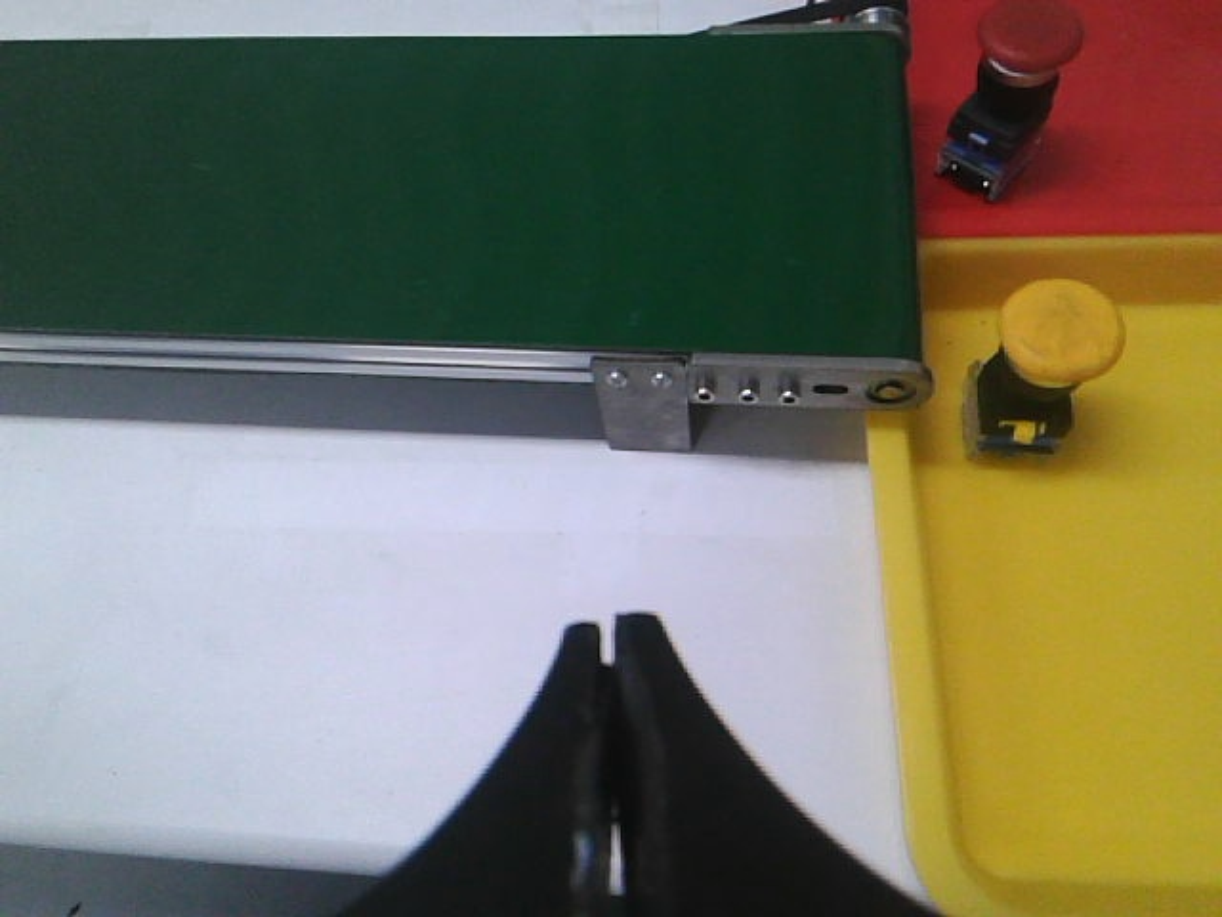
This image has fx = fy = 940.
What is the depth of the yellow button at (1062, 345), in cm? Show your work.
Physical size ~ 3.6 cm
Edge pixels: (1062, 279), (1062, 386)
Size in pixels = 386 - 279 = 107 px
Distance = focal length * physical size / size in pixels = 940 * 3.6 / 107 = 31.6 cm
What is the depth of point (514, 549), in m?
0.37
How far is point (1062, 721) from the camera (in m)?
0.32
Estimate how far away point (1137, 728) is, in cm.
31.6
